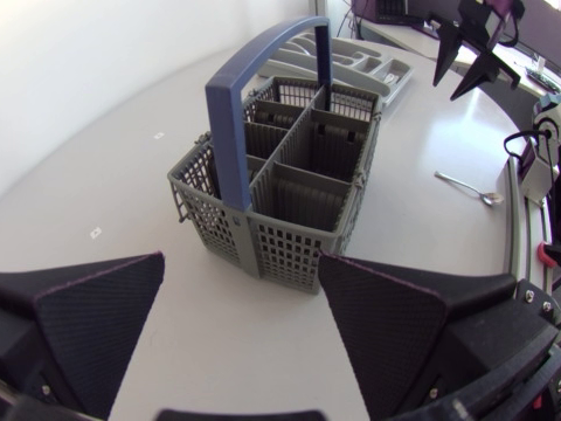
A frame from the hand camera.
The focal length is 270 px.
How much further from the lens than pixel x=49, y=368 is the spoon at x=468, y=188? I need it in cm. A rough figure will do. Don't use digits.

Thirty-one centimetres.

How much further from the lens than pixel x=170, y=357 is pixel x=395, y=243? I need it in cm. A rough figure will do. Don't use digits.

Eight centimetres.

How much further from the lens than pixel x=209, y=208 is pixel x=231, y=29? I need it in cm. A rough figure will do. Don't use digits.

Fifty-eight centimetres.

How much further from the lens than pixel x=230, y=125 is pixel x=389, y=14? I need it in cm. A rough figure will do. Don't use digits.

Eighty-seven centimetres.

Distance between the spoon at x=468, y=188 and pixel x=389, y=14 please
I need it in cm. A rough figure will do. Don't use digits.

One hundred twenty centimetres.

